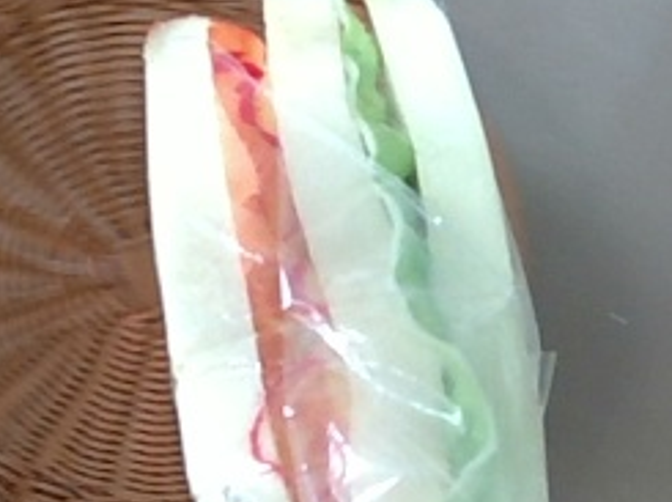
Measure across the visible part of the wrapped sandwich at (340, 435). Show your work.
True size ≈ 4.5 cm
Opposite edges: (185, 458), (544, 407)
Size in pixels = √((544 − 185)² + (458 − 407)²) = 363 px
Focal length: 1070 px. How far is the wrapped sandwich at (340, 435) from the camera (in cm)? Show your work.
Depth = focal length × true size / size in pixels = 1070 × 4.5 / 363 = 13.3 cm
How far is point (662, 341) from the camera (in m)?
0.467
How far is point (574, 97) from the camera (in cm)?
44.5
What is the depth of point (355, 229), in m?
0.139
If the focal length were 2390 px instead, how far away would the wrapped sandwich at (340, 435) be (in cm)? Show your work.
Depth = focal length × true size / size in pixels = 2390 × 4.5 / 363 = 29.6 cm
